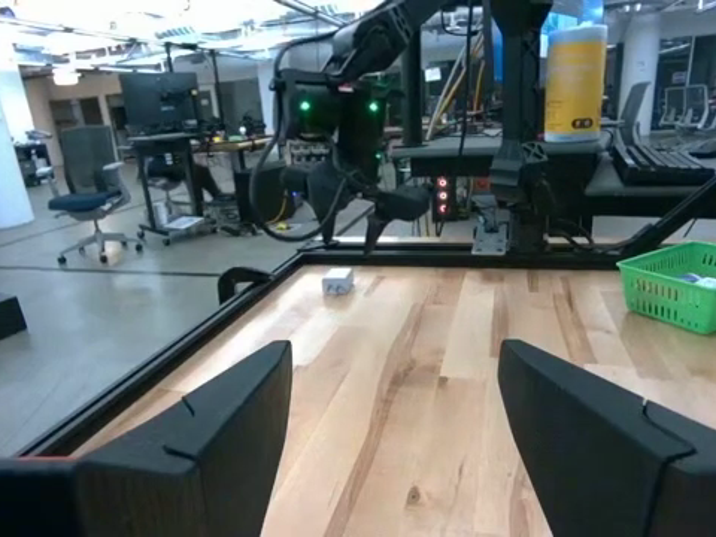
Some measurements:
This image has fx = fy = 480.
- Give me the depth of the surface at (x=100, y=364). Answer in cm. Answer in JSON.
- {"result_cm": 234.3}
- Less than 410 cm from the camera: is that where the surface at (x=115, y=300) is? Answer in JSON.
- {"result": true}
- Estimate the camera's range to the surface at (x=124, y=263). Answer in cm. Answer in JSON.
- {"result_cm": 397.0}
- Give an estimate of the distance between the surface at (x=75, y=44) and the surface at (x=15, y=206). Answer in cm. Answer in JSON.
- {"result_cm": 176.7}
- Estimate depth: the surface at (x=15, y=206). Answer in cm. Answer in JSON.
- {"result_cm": 495.0}
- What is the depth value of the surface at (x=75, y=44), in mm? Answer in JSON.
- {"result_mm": 4784}
